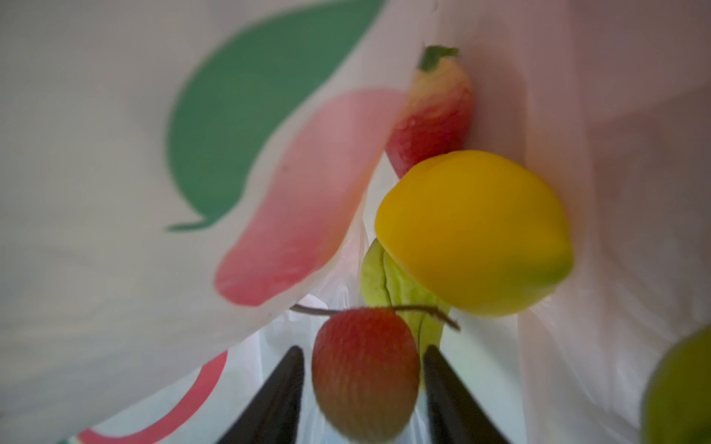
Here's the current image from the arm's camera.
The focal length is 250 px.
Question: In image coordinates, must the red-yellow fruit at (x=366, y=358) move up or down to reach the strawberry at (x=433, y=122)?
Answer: up

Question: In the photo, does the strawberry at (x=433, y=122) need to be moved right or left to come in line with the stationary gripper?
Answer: left

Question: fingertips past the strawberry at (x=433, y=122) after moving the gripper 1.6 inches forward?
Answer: no

